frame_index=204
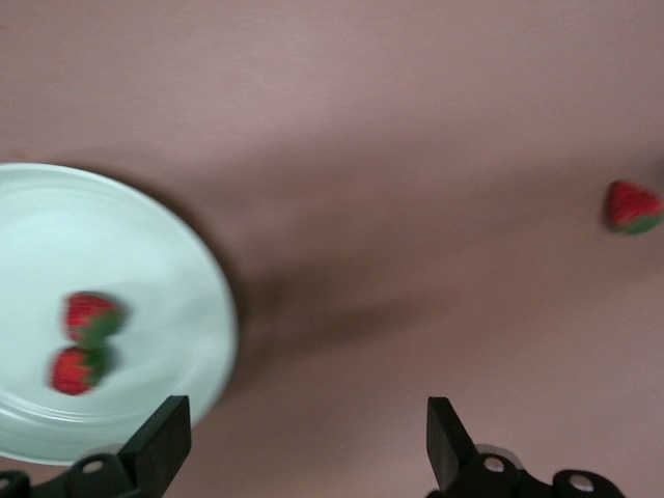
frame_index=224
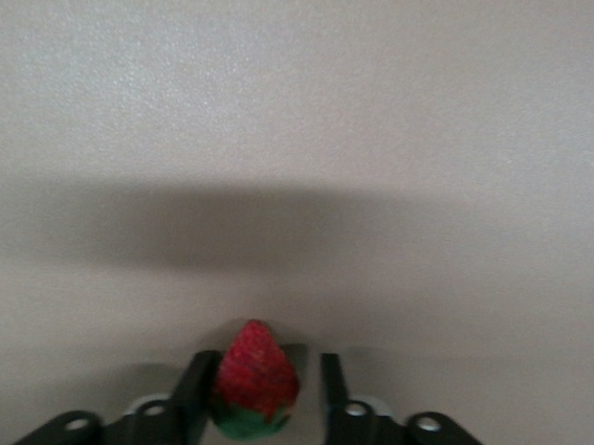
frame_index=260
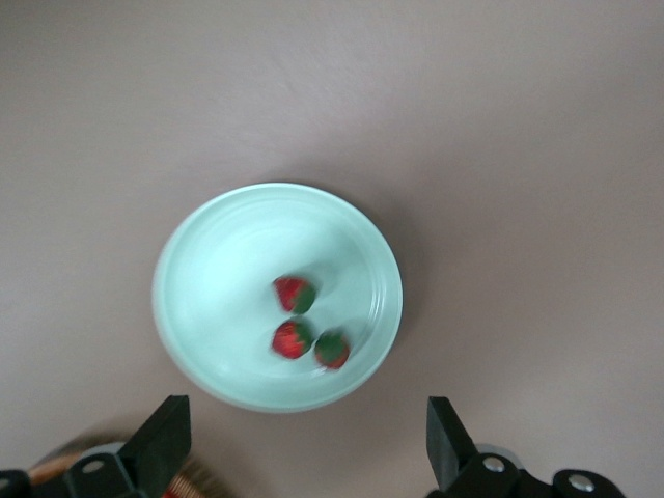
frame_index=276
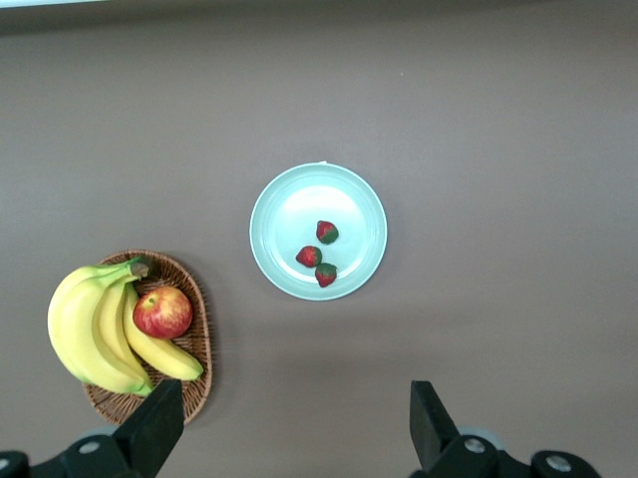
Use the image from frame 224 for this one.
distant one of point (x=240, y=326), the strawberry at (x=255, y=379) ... Point (x=240, y=326)
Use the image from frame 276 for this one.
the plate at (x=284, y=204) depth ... 23 inches
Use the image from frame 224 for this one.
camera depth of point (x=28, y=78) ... 5 inches
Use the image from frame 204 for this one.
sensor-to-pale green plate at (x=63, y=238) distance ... 10 inches
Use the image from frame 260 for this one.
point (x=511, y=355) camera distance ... 15 inches
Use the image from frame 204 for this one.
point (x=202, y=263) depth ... 10 inches
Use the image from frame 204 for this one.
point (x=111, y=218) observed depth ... 9 inches
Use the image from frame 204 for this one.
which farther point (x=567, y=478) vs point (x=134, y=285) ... Point (x=134, y=285)
